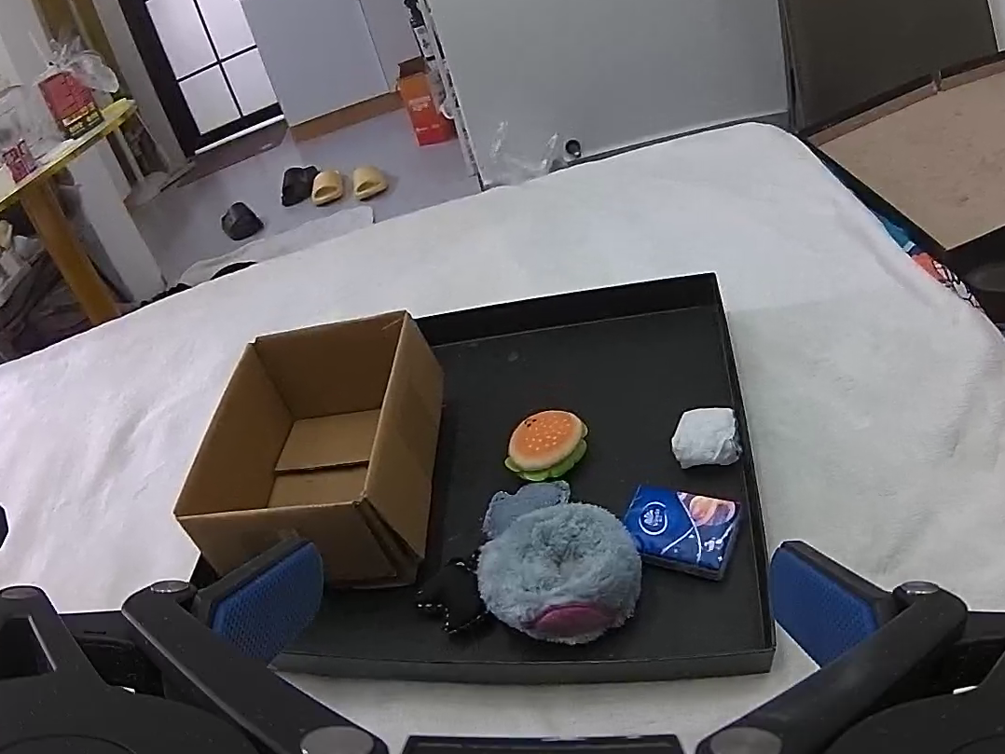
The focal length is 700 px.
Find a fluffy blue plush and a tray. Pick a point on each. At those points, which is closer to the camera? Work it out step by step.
Fluffy blue plush: pixel (559, 571), depth ≈ 39.9 cm
Tray: pixel (749, 509), depth ≈ 44.6 cm
Compare the depths: 39.9 < 44.6
Answer: fluffy blue plush
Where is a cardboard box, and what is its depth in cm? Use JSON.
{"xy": [320, 453], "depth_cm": 57.0}
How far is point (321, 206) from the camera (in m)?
2.17
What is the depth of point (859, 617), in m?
0.09
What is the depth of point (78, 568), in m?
0.55
